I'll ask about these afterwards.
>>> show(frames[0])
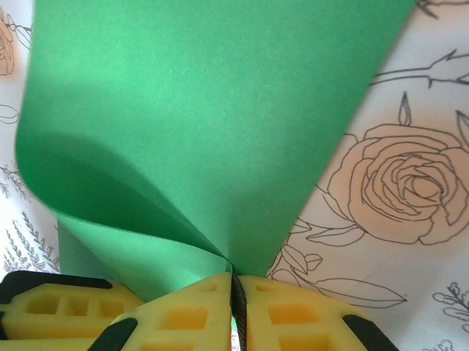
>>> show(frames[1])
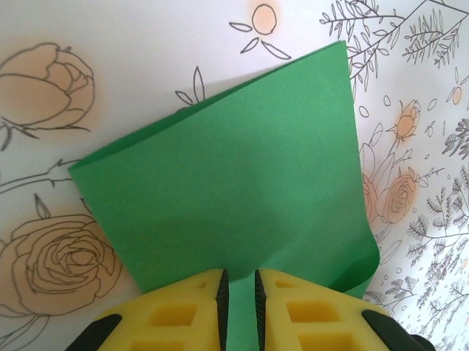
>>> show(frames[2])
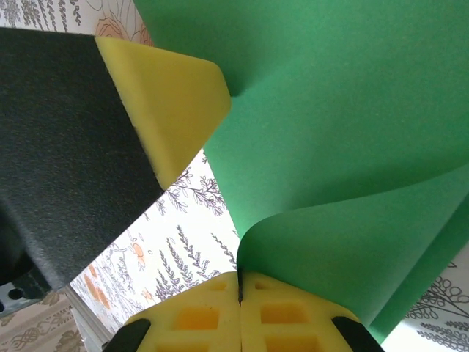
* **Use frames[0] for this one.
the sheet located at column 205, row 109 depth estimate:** 73 mm
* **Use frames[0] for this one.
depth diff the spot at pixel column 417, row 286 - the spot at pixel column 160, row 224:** -35 mm
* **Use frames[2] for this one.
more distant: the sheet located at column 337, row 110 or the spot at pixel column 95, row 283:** the spot at pixel column 95, row 283
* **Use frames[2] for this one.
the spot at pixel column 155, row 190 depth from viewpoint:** 67 mm
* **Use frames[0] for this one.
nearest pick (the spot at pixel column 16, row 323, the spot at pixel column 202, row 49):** the spot at pixel column 202, row 49
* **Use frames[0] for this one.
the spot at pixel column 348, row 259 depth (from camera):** 69 mm
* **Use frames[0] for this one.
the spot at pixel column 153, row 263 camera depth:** 107 mm
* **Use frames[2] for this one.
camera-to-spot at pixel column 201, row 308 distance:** 69 mm
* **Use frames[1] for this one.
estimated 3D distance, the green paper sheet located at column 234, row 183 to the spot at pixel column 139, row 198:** 28 mm
